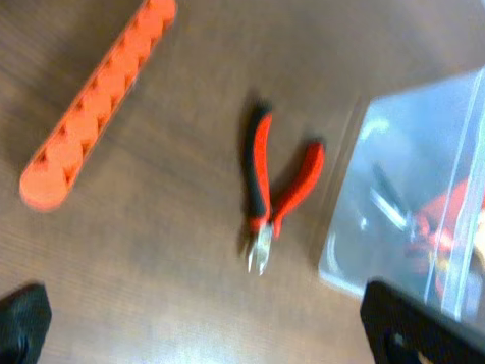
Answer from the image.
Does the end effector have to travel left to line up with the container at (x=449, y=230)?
no
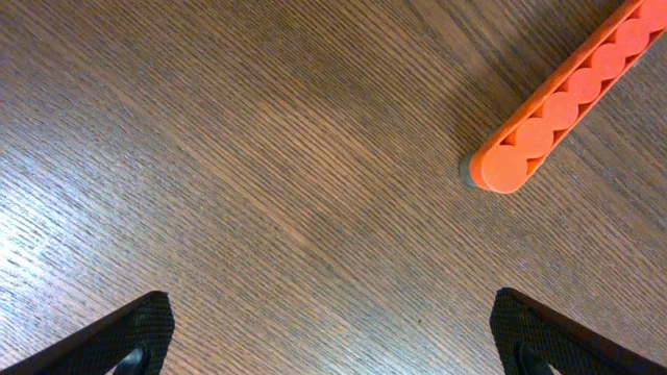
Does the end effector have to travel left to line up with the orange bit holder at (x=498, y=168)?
no
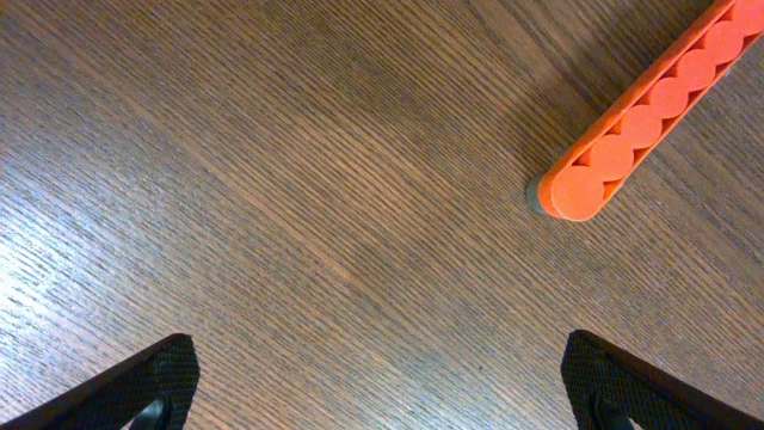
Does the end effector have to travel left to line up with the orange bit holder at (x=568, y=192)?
no
